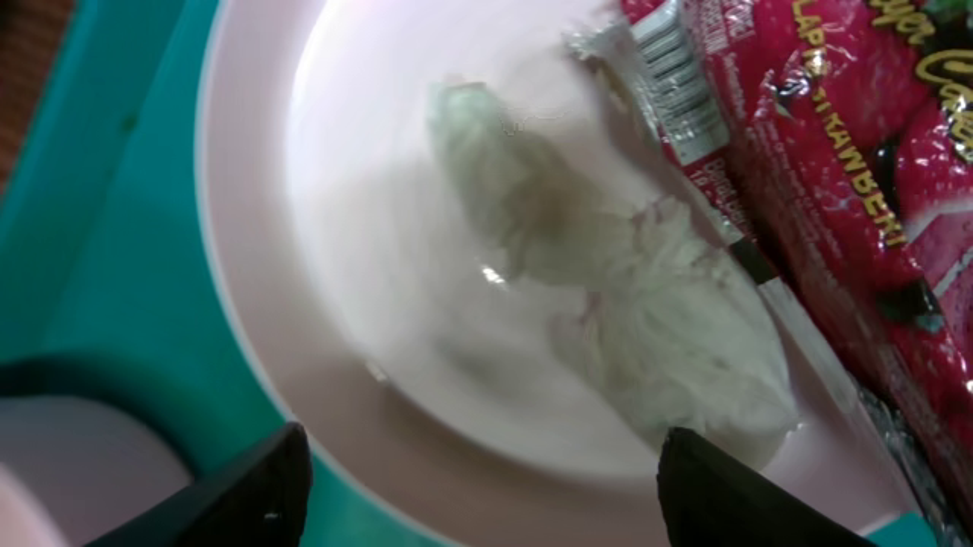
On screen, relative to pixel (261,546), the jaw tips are higher.
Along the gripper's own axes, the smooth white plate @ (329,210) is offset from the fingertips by 0.039 m to the left, 0.033 m up and 0.049 m forward.
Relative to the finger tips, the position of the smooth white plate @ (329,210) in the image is higher.
